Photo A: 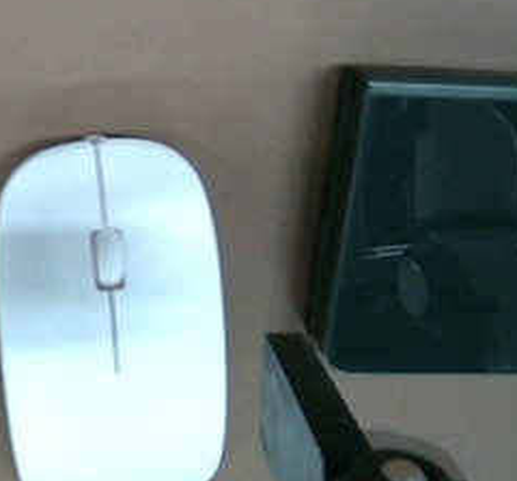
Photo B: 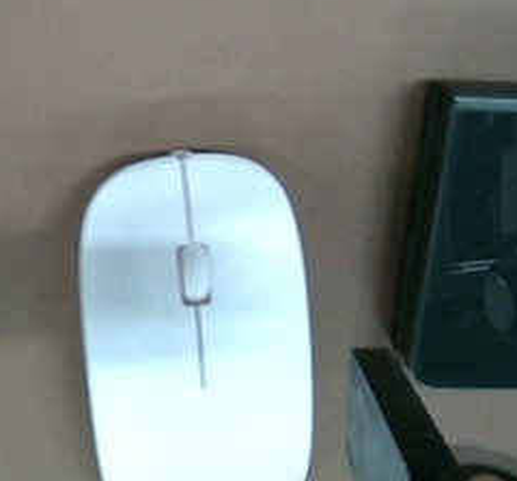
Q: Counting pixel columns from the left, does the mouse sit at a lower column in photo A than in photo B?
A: yes
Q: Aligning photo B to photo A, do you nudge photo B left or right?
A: left
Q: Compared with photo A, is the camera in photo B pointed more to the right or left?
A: left
